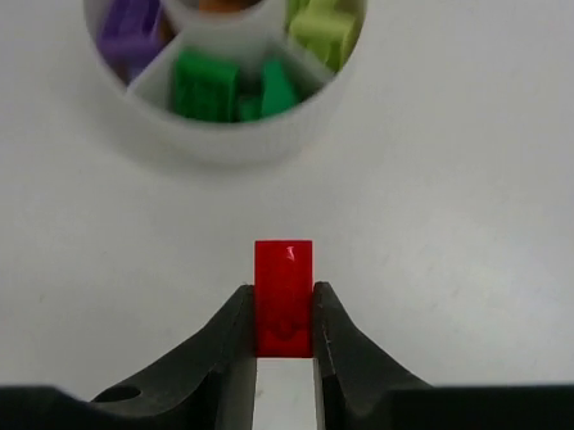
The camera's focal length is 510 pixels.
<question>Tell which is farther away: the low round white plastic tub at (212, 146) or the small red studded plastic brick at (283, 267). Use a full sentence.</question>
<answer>Depth comparison of the low round white plastic tub at (212, 146) and the small red studded plastic brick at (283, 267): the farther is the low round white plastic tub.</answer>
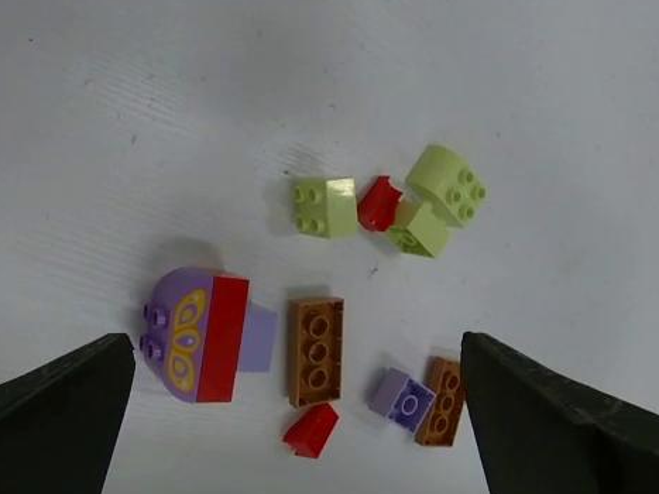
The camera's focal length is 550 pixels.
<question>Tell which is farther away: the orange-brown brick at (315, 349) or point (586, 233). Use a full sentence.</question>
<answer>Depth comparison of the orange-brown brick at (315, 349) and point (586, 233): the farther is point (586, 233).</answer>
